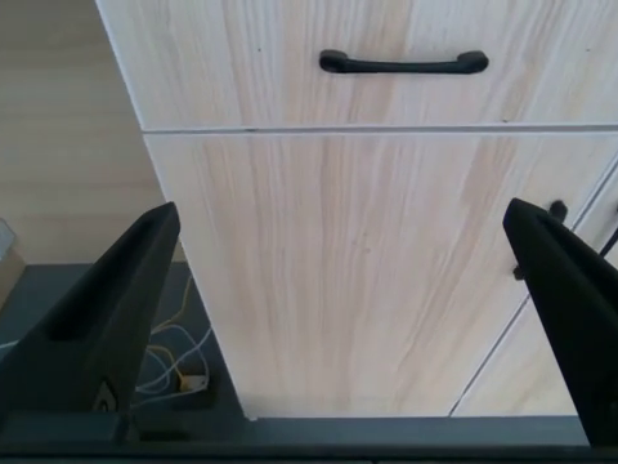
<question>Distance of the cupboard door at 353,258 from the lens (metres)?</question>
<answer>0.563m.</answer>
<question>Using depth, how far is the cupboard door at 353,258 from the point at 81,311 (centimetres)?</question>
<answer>49.2cm.</answer>
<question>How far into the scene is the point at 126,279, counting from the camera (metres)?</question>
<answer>0.090m.</answer>
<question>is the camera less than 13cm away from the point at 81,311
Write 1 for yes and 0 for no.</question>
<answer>1</answer>
